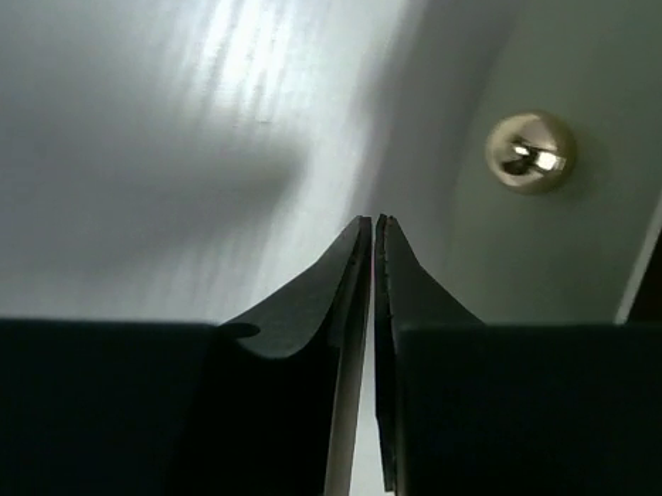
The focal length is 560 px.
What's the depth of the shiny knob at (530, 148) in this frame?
14.1 cm
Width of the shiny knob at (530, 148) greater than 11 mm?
Yes
